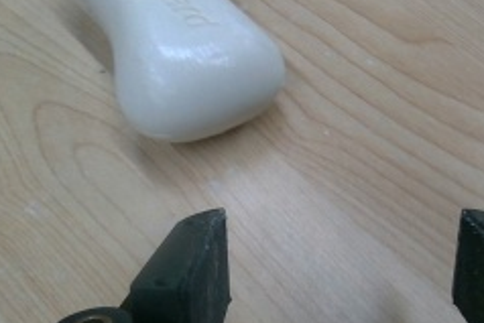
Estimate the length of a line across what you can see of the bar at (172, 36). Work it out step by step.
True span ≈ 4.2 cm
Edge pixels: (112, 74), (230, 1)
Span in the image = sqrt((230 - 112)^2 + (74 - 1)^2) = 139 px
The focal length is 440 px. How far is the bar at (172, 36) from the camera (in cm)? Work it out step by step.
Distance from the camera = focal length * true span / span in the image = 440 * 4.2 / 139 = 13.3 cm
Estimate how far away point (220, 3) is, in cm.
13.6
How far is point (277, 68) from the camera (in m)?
0.137
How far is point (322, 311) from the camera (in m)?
0.126
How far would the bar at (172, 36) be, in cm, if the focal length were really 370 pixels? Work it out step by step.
Distance from the camera = focal length * true span / span in the image = 370 * 4.2 / 139 = 11.2 cm
